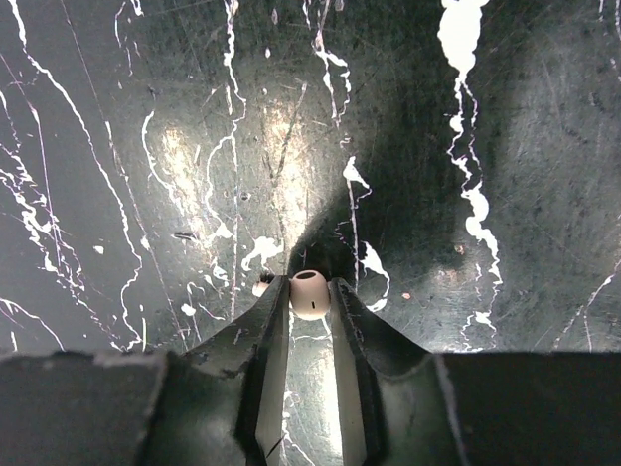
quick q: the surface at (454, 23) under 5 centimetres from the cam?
No
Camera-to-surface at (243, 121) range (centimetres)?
13.2 centimetres
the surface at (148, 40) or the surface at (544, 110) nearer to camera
The surface at (544, 110)
